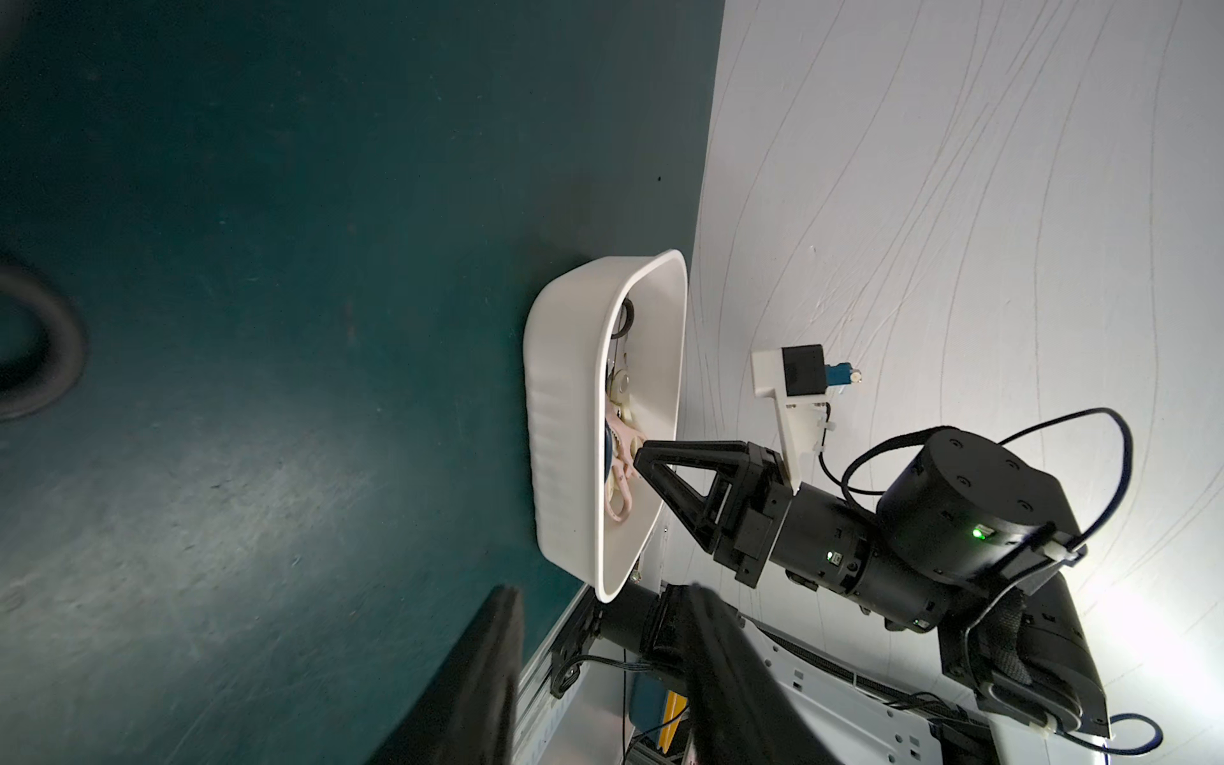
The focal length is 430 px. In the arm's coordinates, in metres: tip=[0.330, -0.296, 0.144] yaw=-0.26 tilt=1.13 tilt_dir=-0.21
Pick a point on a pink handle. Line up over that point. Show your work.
Pink handle: pixel (619, 490)
Going straight down, the gripper lands at: (258, 455)
Gap right in the picture ≈ 0.240 m
Gap up in the picture ≈ -0.177 m
Picture right, in the arm's axes = (cos(yaw), sin(yaw)) = (cos(-0.26), sin(-0.26)) = (0.966, -0.257)
Picture up, in the arm's axes = (-sin(yaw), cos(yaw)) = (0.257, 0.966)
Move = gap right * picture right + gap up * picture up = 0.240 * (0.966, -0.257) + (-0.177) * (0.257, 0.966) = (0.186, -0.233) m
Goal = tip + move = (0.330, -0.296) + (0.186, -0.233) = (0.516, -0.529) m
Distance to move = sqrt(0.186^2 + (-0.233)^2) = 0.298 m
Lined up before the move (within 0.02 m)? 0.298 >= 0.02, so no
